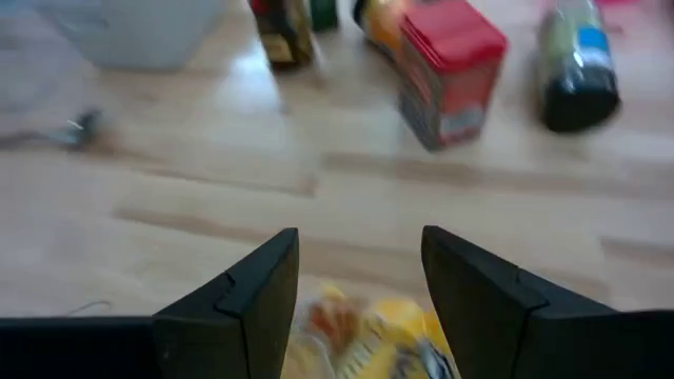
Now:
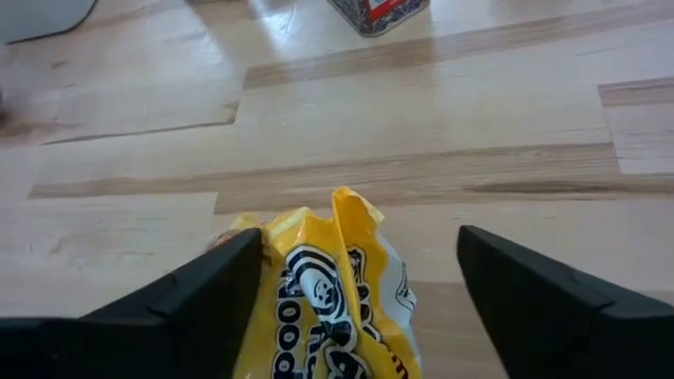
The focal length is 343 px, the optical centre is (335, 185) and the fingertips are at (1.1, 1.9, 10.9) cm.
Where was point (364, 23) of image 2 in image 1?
[430, 140]
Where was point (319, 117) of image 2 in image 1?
[386, 209]
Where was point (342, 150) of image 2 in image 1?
[404, 242]
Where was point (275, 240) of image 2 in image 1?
[399, 325]
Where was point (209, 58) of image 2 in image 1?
[291, 133]
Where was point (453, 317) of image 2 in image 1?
out of view
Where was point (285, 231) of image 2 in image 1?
[410, 321]
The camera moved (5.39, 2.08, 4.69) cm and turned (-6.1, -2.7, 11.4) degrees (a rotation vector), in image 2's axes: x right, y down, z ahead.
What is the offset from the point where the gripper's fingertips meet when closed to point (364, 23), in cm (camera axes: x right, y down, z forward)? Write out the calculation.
Same point in image 1: (430, 140)
Lens distortion: small
With the camera's turn undone = (430, 140) rotated by (6.1, 2.7, -11.4) degrees = (435, 81)
Shift in x = 435 - 364 = 71 px
Pixels from centre = 435 - 335 = 100 px
Depth = (focal length · move right - pixels from centre · move ahead) / shift = (343 · 5.39 - 100 · 4.69) / 71 = (1848.77 - 469) / 71 = 1379.77 / 71 = 19.4 cm
Right of the camera = (x - centre x) · depth / focal length = (364 - 335) · 19.4 / 343 = 1.6 cm
Down from the camera = (y - centre y) · depth / focal length = (23 - 185) · 19.4 / 343 = -9.2 cm
Offset = (right, down, depth) - fingertips = (1.6, -9.2, 19.4) - (1.1, 1.9, 10.9) = (0.5, -11.1, 8.5) cm
Between the fingers? no
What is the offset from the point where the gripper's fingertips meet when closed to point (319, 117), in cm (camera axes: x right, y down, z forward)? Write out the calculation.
Same point in image 1: (386, 209)
Lens distortion: small
With the camera's turn undone = (386, 209) rotated by (6.1, 2.7, -11.4) degrees = (403, 160)
Shift in x = 403 - 319 = 84 px
Pixels from centre = 403 - 335 = 68 px
Depth = (focal length · move right - pixels from centre · move ahead) / shift = (343 · 5.39 - 68 · 4.69) / 84 = (1848.77 - 318.92) / 84 = 1529.85 / 84 = 18.2 cm
Right of the camera = (x - centre x) · depth / focal length = (319 - 335) · 18.2 / 343 = -0.8 cm
Down from the camera = (y - centre y) · depth / focal length = (117 - 185) · 18.2 / 343 = -3.6 cm
Offset = (right, down, depth) - fingertips = (-0.8, -3.6, 18.2) - (1.1, 1.9, 10.9) = (-1.9, -5.5, 7.3) cm
Between the fingers? no
